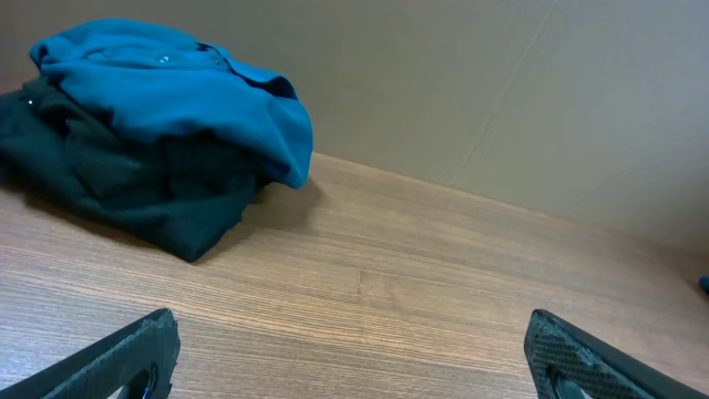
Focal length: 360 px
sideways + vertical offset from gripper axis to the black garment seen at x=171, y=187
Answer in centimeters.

16.6 centimeters to the left / 6.0 centimeters down.

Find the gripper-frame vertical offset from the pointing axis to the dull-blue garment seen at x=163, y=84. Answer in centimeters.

2.5 centimeters up.

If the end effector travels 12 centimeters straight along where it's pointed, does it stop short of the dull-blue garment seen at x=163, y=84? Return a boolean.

True

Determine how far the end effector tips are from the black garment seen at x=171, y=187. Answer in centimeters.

Around 28.6 centimeters.

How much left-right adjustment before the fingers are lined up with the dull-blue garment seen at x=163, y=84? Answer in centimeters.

17.2 centimeters to the left.

